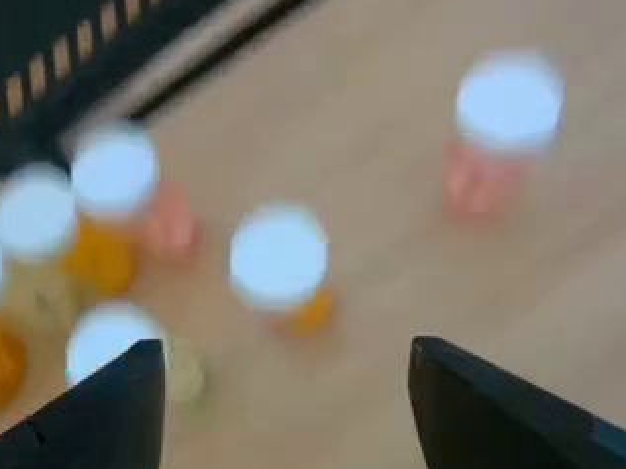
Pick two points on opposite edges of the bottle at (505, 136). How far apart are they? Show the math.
Physical span ≈ 2.4 cm
Edge pixels: (457, 127), (549, 145)
Apparent span = √((549 - 457)² + (145 - 127)²) = 94 px
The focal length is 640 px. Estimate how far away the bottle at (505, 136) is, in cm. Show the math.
Distance = focal length · physical span / apparent span = 640 · 2.4 / 94 = 16.3 cm
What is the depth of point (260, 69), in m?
0.26
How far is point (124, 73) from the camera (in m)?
0.32
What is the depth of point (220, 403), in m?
0.23
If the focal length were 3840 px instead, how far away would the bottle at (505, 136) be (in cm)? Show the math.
Distance = focal length · physical span / apparent span = 3840 · 2.4 / 94 = 98.0 cm
